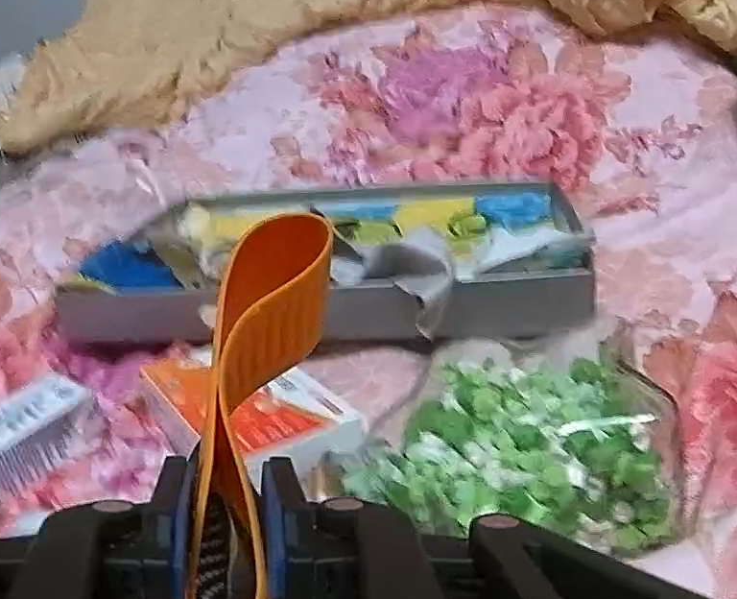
Tell me the distance between the orange rubber strap at (279,299) and the orange-and-white box at (274,415). (in centimeters) No need to be exact. -> 21
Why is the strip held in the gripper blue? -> It isn't blue; it's orange.
Range to the surface at (39,52), in centimeters? No need to be exact. -> 85
How far into the scene is the orange rubber strap at (279,299), counting from the camera, in centimeters? No need to be exact. -> 15
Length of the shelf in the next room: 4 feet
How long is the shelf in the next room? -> 4 feet
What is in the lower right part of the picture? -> It is a clear bag or container full of small green and white pieces.
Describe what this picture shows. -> A gripper holds a looped orange strip above a pink floral cloth, where a long grey box of colourful items, small cartons and a clear container of green and white pieces are lying.
In three-dimensional space, how far apart are the tray at (140,314) and the surface at (230,104), in centimeters? No need to be exact. -> 40
